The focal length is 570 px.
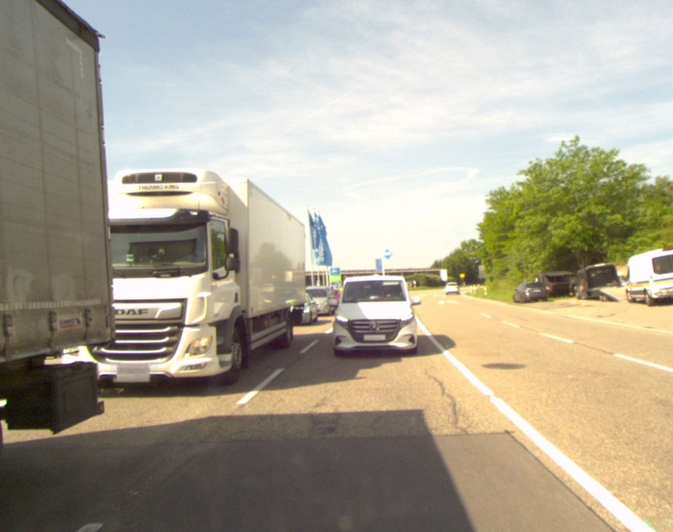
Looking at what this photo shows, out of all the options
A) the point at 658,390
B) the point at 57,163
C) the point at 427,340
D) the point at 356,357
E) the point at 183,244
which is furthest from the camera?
the point at 427,340

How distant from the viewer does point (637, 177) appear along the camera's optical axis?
43358 millimetres

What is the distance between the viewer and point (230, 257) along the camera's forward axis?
28.4 ft

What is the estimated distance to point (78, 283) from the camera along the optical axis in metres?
4.97

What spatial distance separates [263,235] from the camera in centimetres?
1170

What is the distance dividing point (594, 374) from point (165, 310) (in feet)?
25.5

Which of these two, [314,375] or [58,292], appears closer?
[58,292]

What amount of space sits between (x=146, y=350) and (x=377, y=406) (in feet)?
11.5

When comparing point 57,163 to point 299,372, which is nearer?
point 57,163

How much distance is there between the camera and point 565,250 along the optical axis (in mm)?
46148

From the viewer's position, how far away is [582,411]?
740 cm

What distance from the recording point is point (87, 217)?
5.22 meters

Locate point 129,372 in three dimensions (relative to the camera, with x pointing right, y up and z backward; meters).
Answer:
(-3.14, -1.63, -8.72)

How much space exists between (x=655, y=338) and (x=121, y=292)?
51.3ft

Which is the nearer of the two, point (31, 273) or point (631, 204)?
point (31, 273)

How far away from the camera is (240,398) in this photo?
29.5ft

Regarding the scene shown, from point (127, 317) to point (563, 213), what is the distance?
41.4 m

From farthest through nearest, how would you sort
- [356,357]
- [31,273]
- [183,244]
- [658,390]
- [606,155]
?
[606,155]
[356,357]
[183,244]
[658,390]
[31,273]

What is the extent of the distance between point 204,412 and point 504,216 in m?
58.4

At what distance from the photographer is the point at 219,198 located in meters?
9.88

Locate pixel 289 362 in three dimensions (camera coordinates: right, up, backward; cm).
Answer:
(-106, -225, -1310)

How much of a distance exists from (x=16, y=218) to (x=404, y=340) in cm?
968

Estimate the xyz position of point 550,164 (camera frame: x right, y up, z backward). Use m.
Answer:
(16.16, 7.59, -42.51)
